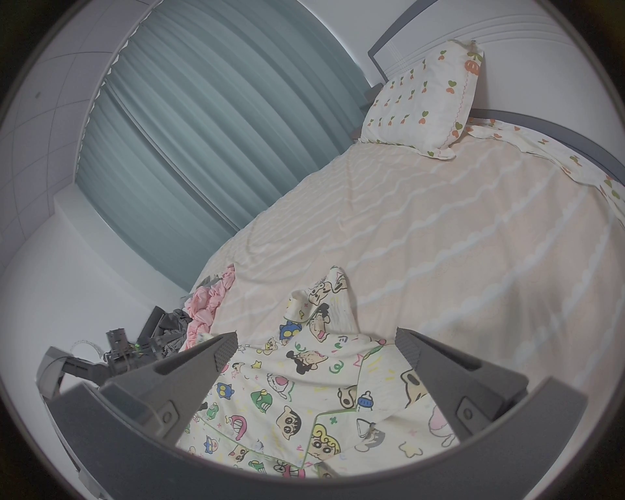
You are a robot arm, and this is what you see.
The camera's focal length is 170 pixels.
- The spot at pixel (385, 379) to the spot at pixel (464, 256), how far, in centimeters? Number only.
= 17.9
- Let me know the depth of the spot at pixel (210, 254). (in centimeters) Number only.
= 176.0
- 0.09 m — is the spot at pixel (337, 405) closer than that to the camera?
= no
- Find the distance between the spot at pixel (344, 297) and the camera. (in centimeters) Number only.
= 24.2
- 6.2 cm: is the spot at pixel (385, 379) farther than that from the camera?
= yes
